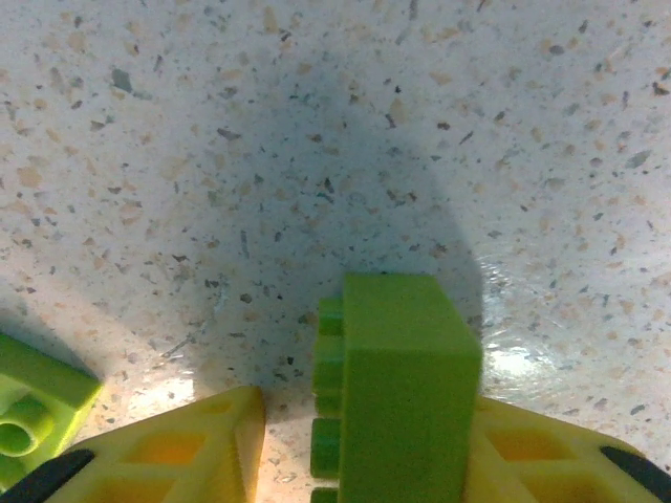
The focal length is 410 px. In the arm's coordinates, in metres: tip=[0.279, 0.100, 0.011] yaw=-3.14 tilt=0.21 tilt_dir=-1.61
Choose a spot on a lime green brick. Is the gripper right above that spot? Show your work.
Lime green brick: at (394, 379)
Going straight down, the gripper lands at: (343, 408)
Error right in the image ~ 0.007 m
Error up in the image ~ 0.025 m
Image right, in the arm's axes = (cos(yaw), sin(yaw)) = (cos(-3.14), sin(-3.14)) = (-1.000, -0.002)
Image up, in the arm's axes = (-sin(yaw), cos(yaw)) = (0.002, -1.000)
Move = error right * image right + error up * image up = 0.007 * (-1.000, -0.002) + 0.025 * (0.002, -1.000) = (-0.007, -0.025) m
Goal = tip + move = (0.279, 0.100) + (-0.007, -0.025) = (0.272, 0.075) m
Distance to move = sqrt((-0.007)**2 + (-0.025)**2) = 0.026 m
Lined up (within 0.02 m)? 0.026 >= 0.02, so no
